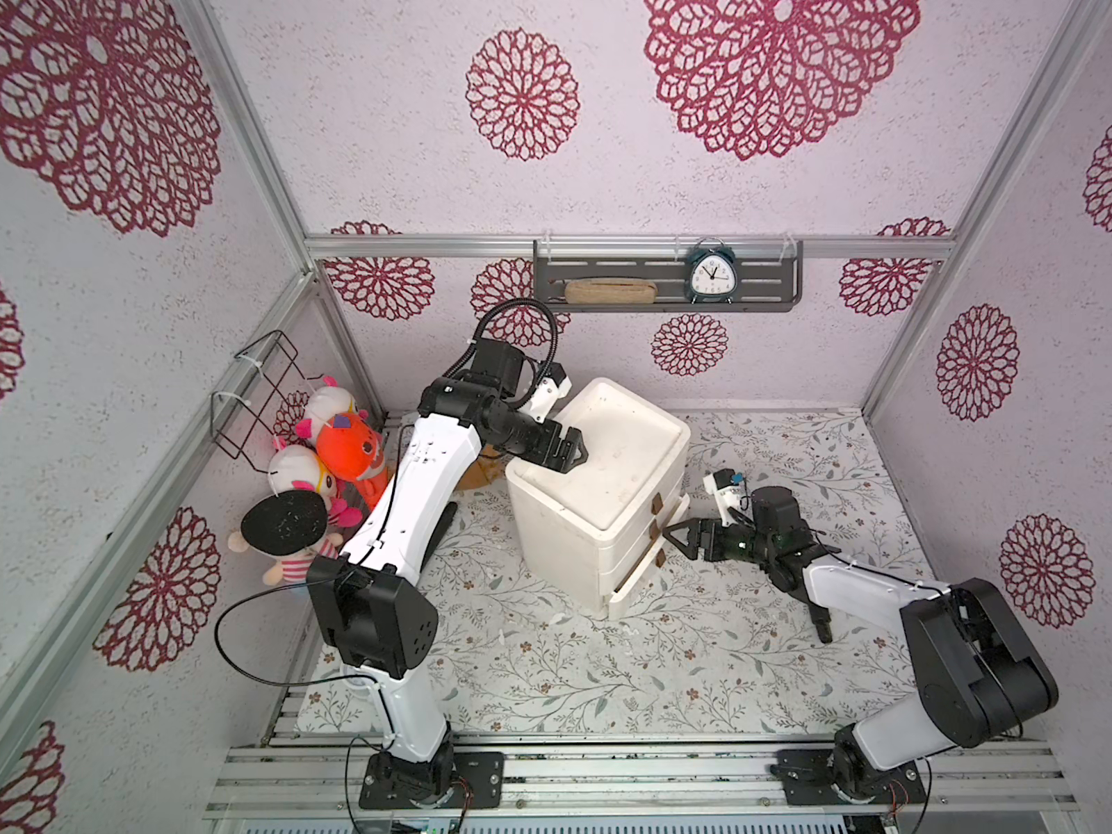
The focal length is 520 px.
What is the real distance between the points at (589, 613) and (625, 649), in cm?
9.0
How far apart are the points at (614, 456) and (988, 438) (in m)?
0.667
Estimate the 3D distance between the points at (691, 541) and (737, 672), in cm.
24.6
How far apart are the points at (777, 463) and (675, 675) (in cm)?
52.9
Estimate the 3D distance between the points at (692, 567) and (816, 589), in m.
0.345
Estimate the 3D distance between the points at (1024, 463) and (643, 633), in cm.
68.1
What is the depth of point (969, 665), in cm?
45.6
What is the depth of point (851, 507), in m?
1.070
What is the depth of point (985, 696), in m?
0.448
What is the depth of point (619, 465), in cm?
83.1
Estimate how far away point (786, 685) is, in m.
0.846
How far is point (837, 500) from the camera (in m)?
1.087
